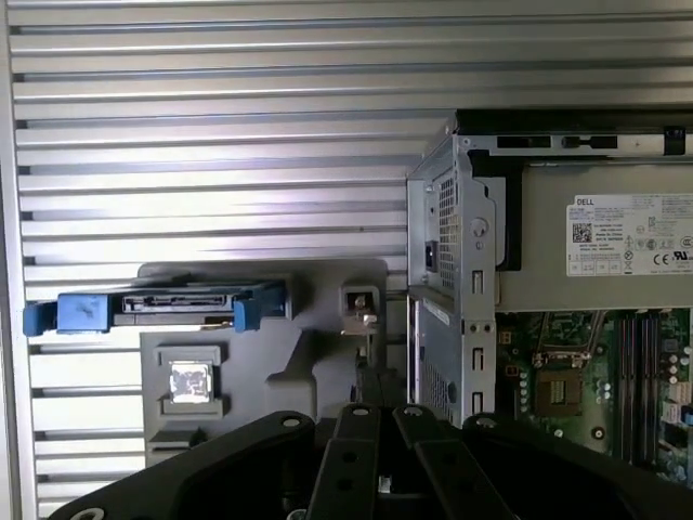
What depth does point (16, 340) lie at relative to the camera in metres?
0.378

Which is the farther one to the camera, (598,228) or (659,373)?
(659,373)

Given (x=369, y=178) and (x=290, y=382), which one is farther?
(x=369, y=178)

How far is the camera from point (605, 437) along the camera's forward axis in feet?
1.232

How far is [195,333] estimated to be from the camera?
37.0cm

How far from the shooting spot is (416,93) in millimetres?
370

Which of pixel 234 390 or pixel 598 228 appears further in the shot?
pixel 234 390

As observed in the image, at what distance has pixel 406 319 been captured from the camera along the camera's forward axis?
0.379 m

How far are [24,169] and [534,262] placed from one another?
1.374ft

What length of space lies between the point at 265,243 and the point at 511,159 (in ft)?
0.749

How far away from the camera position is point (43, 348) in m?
0.381

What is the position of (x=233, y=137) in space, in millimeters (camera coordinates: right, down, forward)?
(-99, -112, 372)

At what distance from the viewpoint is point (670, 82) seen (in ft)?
1.214

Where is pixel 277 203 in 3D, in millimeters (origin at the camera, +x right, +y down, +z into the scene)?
(-61, -54, 375)

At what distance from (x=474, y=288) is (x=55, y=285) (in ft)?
1.194

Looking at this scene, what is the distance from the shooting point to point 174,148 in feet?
1.220

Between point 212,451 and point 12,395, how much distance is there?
0.406 m

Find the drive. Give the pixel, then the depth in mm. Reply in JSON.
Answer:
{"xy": [161, 308], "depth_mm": 224}
